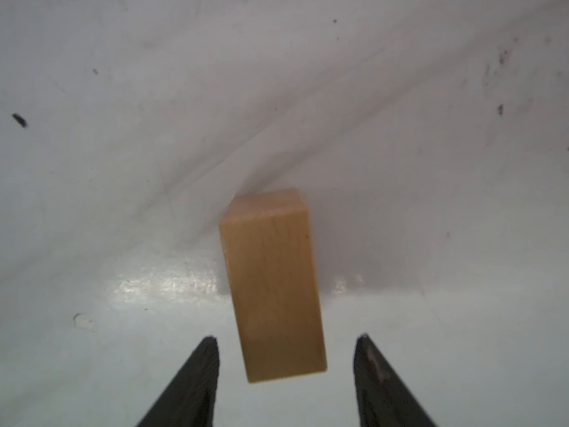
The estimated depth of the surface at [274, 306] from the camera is 10 centimetres.
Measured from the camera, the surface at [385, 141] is 11 centimetres away.
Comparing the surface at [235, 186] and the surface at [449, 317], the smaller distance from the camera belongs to the surface at [235, 186].
